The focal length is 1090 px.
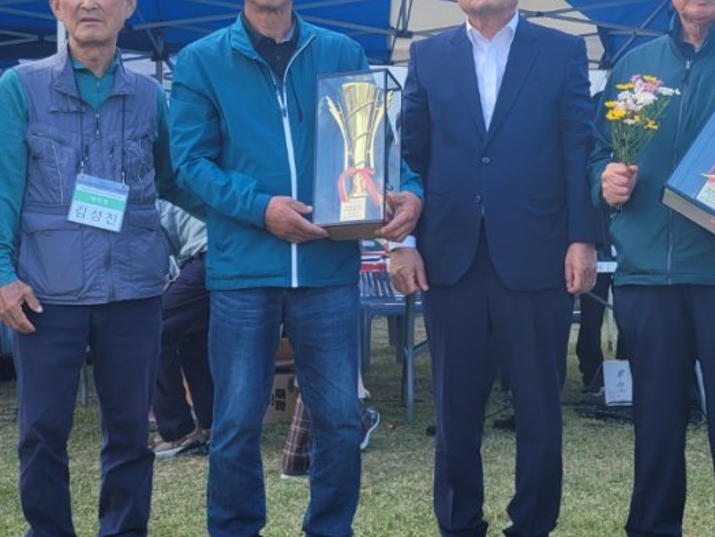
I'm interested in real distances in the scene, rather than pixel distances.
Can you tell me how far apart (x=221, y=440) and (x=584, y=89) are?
1528mm

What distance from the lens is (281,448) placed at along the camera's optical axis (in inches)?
213

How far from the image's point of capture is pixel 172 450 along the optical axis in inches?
209

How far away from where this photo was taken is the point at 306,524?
3.46 m

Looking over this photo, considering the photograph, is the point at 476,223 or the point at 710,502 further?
the point at 710,502

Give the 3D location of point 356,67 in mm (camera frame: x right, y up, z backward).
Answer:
(0, 622, -3359)

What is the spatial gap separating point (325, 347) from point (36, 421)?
87 cm

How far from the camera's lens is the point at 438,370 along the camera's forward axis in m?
3.36

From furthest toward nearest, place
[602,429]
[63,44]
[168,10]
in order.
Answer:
[168,10] > [602,429] > [63,44]

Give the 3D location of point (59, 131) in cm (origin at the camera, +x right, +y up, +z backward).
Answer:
(-88, 41, -331)

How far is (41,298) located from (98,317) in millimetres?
172

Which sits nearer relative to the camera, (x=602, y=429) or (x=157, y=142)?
(x=157, y=142)

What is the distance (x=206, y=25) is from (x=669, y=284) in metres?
6.29

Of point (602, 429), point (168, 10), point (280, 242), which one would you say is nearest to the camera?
point (280, 242)

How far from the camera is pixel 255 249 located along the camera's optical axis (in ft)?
10.5

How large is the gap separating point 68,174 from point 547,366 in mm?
1538

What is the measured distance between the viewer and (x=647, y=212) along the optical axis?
309 cm

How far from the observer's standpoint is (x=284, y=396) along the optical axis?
18.8ft

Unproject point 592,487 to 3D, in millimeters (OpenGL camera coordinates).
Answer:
(981, -907, -4496)

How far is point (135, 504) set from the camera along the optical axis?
11.6 ft

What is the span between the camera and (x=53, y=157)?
3296 millimetres

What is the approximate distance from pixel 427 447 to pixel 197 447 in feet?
3.62

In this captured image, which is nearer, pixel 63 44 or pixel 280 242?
pixel 280 242
